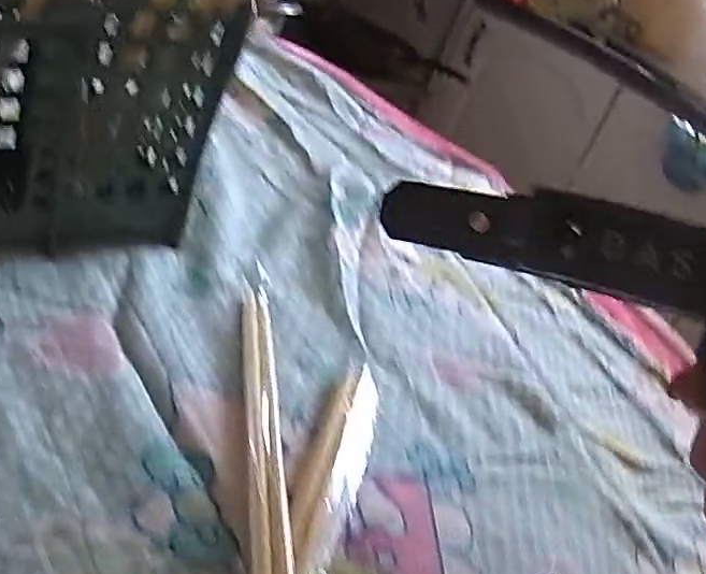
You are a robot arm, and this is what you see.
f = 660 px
how far away is the point at (568,323) from the camera in this shot
38.9 cm

what is distance of the point at (354,487) to the camera
20.6 cm

I need to know: is the point at (126,141) over 10 cm from the camera? Reply YES or NO.
YES

